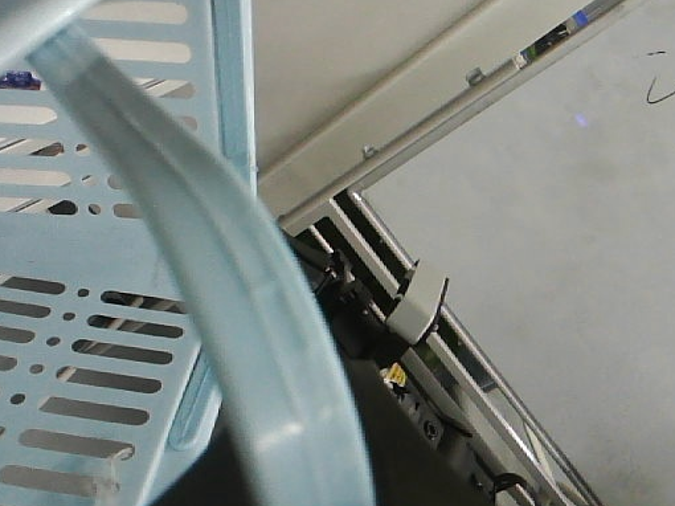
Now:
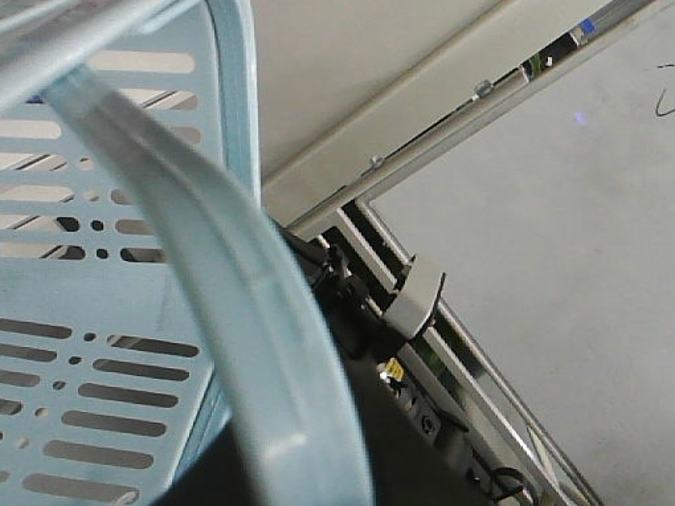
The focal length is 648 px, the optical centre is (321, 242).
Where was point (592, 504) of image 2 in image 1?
[589, 502]
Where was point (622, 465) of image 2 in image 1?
[617, 458]
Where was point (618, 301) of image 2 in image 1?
[611, 291]
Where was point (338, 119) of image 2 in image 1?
[332, 113]
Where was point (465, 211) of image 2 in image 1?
[457, 200]
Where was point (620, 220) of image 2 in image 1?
[612, 209]
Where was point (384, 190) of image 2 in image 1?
[376, 179]
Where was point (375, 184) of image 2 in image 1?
[366, 174]
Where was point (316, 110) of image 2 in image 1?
[311, 103]
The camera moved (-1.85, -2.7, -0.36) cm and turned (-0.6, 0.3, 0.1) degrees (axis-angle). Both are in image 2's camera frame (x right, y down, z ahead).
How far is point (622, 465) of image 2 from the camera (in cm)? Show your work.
In image 1: (617, 458)
Lens distortion: small
With the camera's turn undone = (617, 458) rotated by (0.6, -0.3, -0.1) degrees = (612, 449)
Disparity in y = 449 - 465 = -16 px
Pixels from centre = 449 - 242 = 207 px
Depth = (focal length * move down - pixels from centre * move ahead) / disparity = (648 * (-2.7) - 207 * (-0.36)) / (-16) = (-1749.6 - (-74.52)) / (-16) = -1675.08 / (-16) = 104.7 cm
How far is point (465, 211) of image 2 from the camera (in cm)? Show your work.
In image 1: (457, 200)
Lens distortion: small
With the camera's turn undone = (457, 200) rotated by (0.6, -0.3, -0.1) degrees = (453, 193)
Disparity in y = 193 - 211 = -18 px
Pixels from centre = 193 - 242 = -49 px
Depth = (focal length * move down - pixels from centre * move ahead) / disparity = (648 * (-2.7) - (-49) * (-0.36)) / (-18) = (-1749.6 - 17.64) / (-18) = -1767.24 / (-18) = 98.2 cm
